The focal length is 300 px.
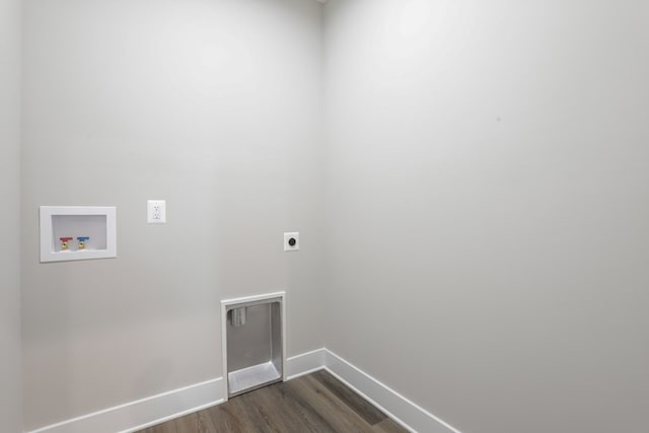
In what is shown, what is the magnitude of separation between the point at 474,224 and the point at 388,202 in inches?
20.1

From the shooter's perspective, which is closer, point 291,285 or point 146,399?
point 146,399

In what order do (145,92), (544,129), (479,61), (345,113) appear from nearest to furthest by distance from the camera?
1. (544,129)
2. (479,61)
3. (145,92)
4. (345,113)

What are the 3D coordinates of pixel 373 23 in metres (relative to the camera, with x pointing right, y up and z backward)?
(0.29, 1.15, -1.77)

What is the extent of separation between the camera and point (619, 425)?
36.6 inches

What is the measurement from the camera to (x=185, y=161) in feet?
5.63

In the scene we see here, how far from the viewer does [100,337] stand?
60.1 inches

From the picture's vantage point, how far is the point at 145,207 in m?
1.62

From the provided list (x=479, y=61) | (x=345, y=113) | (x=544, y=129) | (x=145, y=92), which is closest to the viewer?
(x=544, y=129)

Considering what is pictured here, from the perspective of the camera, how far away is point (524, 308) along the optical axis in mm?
1139

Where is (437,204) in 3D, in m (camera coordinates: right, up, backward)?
(0.55, 0.06, -1.45)

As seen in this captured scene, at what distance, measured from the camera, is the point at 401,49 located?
1.61 meters

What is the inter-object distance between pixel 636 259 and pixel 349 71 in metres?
1.72

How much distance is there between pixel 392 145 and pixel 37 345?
203 centimetres

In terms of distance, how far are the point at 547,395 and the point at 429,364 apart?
52 cm

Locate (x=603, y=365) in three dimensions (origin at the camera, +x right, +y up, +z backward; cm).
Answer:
(90, -48, -96)

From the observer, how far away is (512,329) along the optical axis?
1177 millimetres

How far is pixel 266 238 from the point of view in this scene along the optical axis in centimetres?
200

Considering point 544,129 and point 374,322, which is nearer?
point 544,129

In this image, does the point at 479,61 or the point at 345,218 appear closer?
the point at 479,61

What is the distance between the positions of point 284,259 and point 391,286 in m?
0.77

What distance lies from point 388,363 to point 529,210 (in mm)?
1142

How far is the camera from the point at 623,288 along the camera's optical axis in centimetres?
91
